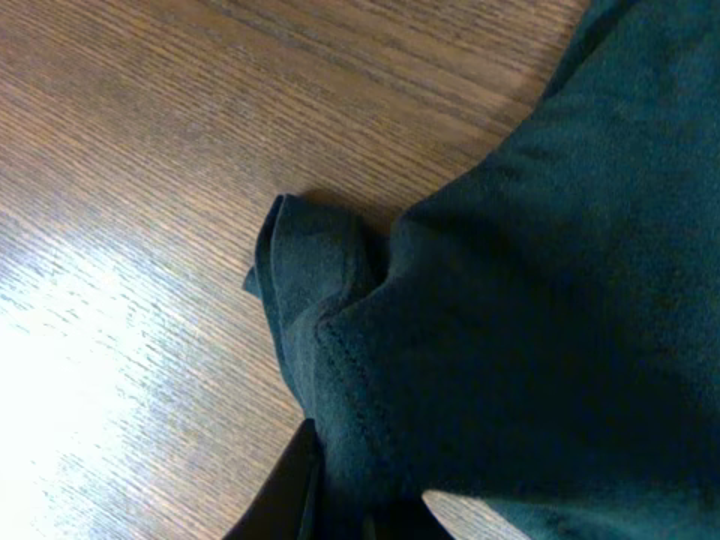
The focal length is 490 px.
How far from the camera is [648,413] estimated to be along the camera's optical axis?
15.5 centimetres

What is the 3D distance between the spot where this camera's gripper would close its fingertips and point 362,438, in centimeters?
1.6

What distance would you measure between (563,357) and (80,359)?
18.1 cm

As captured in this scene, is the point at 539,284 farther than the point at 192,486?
No

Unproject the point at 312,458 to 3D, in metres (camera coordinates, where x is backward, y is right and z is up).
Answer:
(-0.076, -0.007, -0.029)

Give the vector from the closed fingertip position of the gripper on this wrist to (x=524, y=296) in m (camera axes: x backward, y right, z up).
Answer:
(-0.062, 0.056, 0.026)

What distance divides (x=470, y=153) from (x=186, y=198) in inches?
3.98

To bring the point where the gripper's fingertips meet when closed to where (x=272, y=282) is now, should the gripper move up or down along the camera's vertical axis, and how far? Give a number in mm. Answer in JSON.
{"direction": "up", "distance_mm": 30}

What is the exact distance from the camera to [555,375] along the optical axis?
0.16m

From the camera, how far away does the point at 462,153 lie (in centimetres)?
15.6

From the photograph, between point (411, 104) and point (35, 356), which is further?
point (35, 356)

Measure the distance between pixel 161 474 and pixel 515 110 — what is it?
0.18m

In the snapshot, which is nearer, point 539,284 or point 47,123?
point 539,284

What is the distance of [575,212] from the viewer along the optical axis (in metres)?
0.15

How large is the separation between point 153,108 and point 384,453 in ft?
0.51

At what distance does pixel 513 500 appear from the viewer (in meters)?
0.15

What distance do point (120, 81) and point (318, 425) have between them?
157 mm

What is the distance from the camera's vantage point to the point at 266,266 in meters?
0.17

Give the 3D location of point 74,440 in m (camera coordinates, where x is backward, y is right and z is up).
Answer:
(-0.195, -0.117, -0.070)

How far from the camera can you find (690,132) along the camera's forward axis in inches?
5.77

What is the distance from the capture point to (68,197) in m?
0.19

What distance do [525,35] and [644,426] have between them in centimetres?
12.7

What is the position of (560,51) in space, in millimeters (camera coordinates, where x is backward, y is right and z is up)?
(-149, 61, 66)

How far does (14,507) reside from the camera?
20.4cm

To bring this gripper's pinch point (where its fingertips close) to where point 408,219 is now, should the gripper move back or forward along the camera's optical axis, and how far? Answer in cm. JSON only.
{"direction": "forward", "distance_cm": 6.4}
